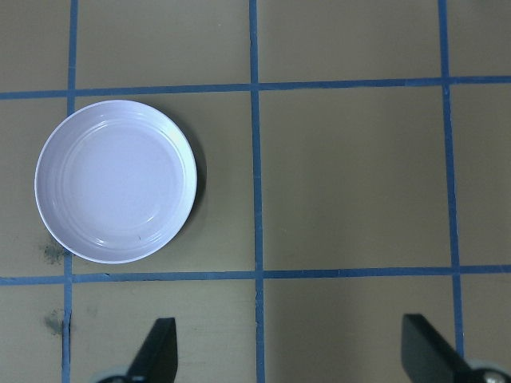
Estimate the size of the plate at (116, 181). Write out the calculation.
Physical size ≈ 19.7 cm
Opposite edges: (115, 100), (115, 262)
Apparent size = 262 − 100 = 162 px
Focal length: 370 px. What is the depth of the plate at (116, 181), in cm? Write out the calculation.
Depth = focal length × physical size ÷ apparent size = 370 × 19.7 ÷ 162 = 45.0 cm
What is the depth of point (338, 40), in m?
0.474
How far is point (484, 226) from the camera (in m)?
0.449
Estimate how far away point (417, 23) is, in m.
0.472
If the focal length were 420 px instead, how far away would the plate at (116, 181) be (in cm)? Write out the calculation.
Depth = focal length × physical size ÷ apparent size = 420 × 19.7 ÷ 162 = 51.1 cm
